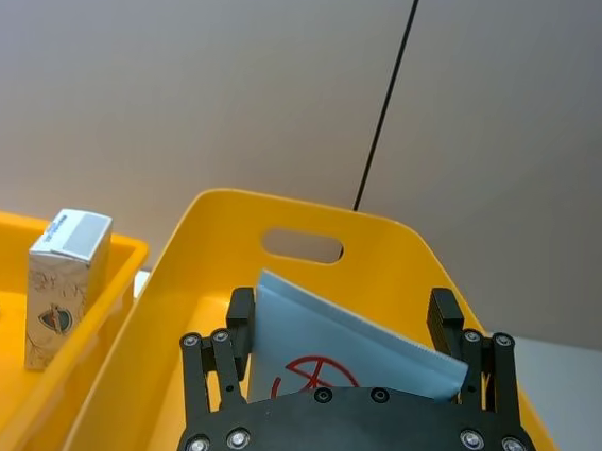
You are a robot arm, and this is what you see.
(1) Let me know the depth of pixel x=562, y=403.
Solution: About 393 mm.
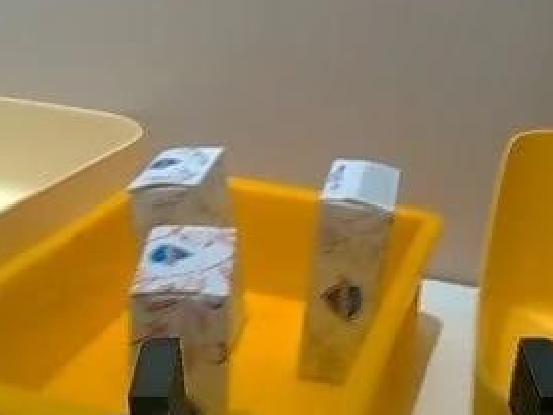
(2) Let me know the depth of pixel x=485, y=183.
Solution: About 497 mm.
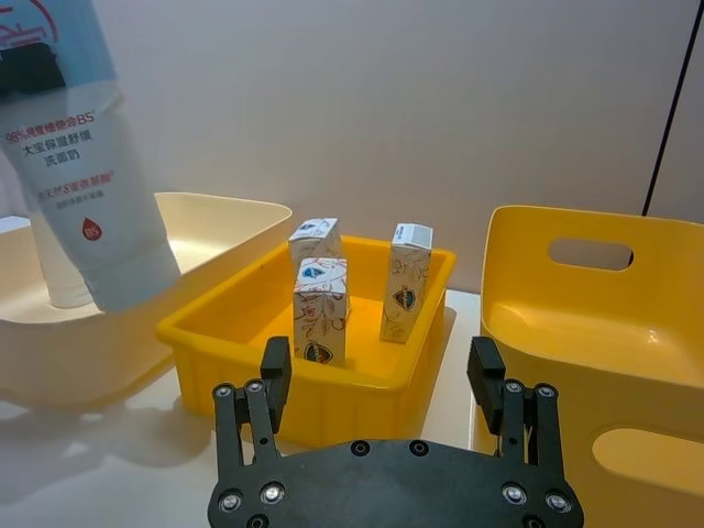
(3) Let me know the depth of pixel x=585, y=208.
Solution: About 448 mm.
